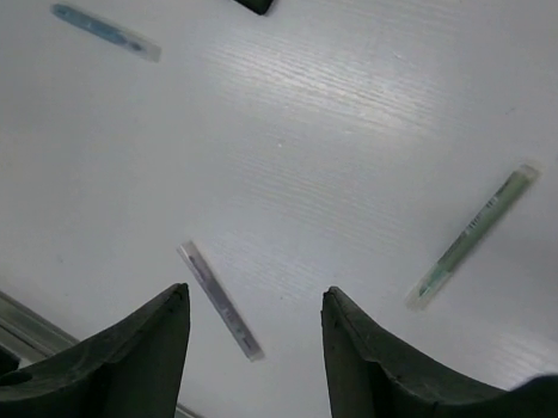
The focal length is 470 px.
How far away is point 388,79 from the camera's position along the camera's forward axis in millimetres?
314

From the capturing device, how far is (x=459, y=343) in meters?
0.323

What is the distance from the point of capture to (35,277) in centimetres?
51.6

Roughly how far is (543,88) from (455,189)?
0.075 metres

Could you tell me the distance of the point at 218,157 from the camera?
38.2 centimetres

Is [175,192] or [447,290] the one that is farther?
[175,192]

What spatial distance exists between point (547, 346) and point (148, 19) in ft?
1.252

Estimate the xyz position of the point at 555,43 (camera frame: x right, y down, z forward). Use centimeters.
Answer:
(15.7, -9.4, 27.1)

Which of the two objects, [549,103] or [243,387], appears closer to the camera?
[549,103]

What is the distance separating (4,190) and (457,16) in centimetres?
47.6

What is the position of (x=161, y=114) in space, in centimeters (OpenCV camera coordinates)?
(-9.9, -8.0, 39.8)

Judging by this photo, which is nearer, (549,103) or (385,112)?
(549,103)

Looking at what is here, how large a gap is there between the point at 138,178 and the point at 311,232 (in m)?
0.171

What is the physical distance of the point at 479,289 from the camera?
1.022ft

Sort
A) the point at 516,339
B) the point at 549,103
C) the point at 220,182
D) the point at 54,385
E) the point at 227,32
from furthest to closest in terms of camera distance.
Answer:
the point at 220,182 > the point at 227,32 > the point at 516,339 > the point at 549,103 > the point at 54,385

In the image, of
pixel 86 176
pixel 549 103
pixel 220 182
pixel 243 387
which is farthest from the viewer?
pixel 86 176

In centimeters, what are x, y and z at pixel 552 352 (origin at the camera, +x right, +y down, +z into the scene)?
(17.7, 9.3, 29.8)

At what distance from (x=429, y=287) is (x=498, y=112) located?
122 mm

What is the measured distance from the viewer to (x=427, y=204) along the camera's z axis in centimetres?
31.7

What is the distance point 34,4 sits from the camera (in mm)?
440

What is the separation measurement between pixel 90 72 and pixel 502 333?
39.8 centimetres

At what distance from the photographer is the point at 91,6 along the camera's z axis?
1.349ft

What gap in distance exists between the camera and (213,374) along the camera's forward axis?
1.400 ft
